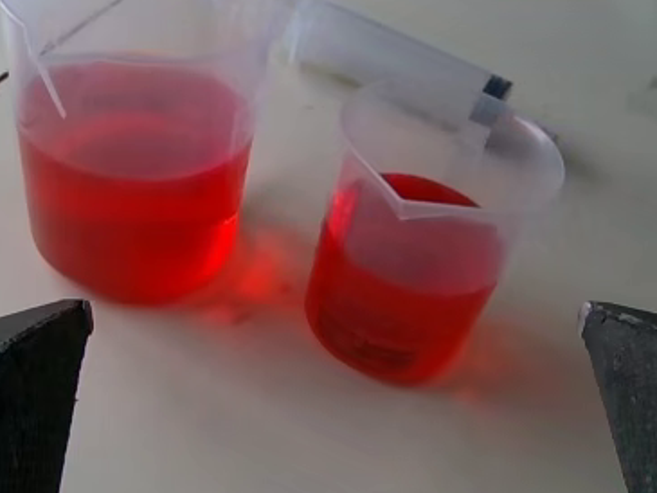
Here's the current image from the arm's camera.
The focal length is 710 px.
From the camera, how far is the point at [335, 376]?
264 mm
The point at [36, 454] vs the point at [225, 465]: is the first one farther from the camera? Answer yes or no.
no
Give me the range from the camera to the point at [544, 150].
250 mm
camera to the point at [31, 360] distance pls
76 mm
please estimate depth for the point at [272, 254]
303 mm
Please estimate how far the point at [546, 107] lies from the point at [272, 254].
235 mm
How far into the scene is the point at [546, 107], counting from the camera?
454 mm
